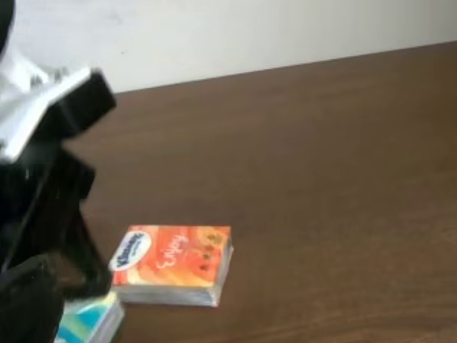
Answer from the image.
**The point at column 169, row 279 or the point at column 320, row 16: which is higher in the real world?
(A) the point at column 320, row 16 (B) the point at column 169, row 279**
A

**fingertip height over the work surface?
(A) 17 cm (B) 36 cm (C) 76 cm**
A

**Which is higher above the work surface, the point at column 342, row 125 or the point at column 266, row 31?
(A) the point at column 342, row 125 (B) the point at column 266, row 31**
B

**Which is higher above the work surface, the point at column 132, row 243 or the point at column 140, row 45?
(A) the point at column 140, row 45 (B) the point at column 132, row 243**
A

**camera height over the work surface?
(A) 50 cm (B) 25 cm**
B

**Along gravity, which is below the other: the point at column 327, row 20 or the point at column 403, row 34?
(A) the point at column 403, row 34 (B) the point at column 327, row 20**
A

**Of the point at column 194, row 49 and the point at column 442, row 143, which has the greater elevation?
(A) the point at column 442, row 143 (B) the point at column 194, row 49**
B

